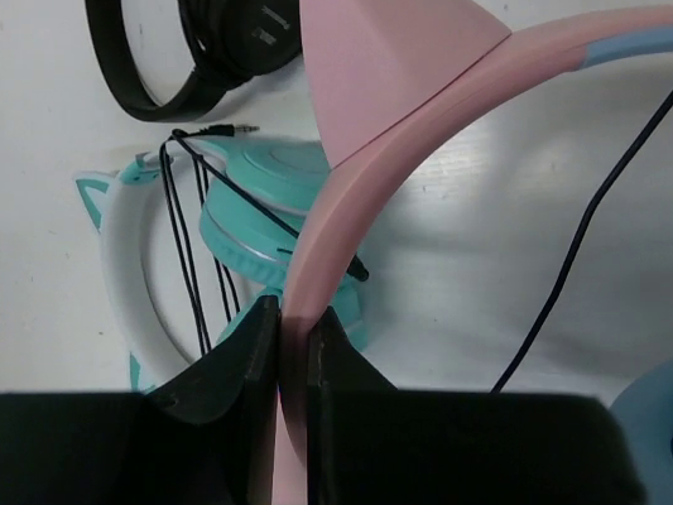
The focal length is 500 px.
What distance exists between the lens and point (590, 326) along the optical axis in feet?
0.783

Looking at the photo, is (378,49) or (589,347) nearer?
(378,49)

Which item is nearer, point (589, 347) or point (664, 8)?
point (664, 8)

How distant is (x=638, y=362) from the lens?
0.763 feet

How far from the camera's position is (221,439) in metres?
0.047

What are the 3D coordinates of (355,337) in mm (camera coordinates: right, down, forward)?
(9, 43, 249)

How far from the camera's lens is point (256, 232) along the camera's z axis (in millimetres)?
218

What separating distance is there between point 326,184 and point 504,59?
46mm

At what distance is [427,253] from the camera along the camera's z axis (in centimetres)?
26.6

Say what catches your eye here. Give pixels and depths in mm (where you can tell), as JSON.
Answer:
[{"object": "pink cat-ear headband", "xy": [418, 114], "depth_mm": 103}, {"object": "whitish headband", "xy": [125, 272], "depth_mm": 341}, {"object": "light blue ear cup", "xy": [671, 433], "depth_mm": 163}, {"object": "thin black cable", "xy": [592, 211]}]

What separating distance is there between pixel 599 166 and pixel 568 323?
0.247 ft

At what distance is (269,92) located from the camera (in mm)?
290

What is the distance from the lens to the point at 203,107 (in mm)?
277

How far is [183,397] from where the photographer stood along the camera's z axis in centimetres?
7.7

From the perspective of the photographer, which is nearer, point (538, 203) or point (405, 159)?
point (405, 159)

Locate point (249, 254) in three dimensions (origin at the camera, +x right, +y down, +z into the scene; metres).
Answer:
(-0.039, 0.001, 0.222)

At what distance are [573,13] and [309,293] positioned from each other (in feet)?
0.618
